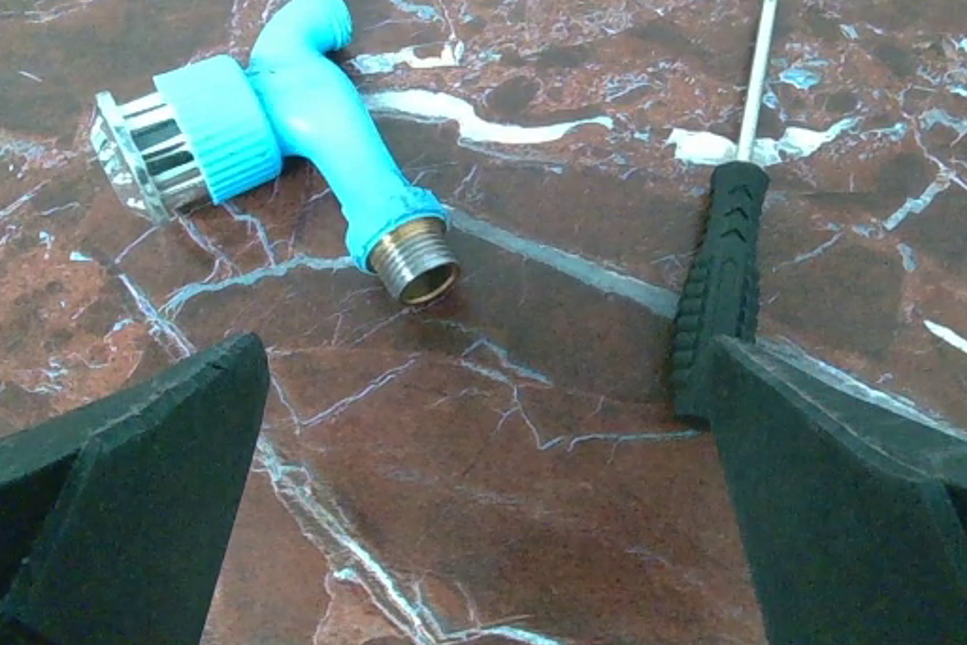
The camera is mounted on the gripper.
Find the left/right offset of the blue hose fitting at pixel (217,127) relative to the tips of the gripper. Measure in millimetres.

Left 65 mm.

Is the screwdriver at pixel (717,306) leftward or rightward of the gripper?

Right.

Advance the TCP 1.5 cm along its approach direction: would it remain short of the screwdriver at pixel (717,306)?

Yes.

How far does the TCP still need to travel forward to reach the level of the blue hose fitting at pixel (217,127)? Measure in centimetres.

Around 7 cm.

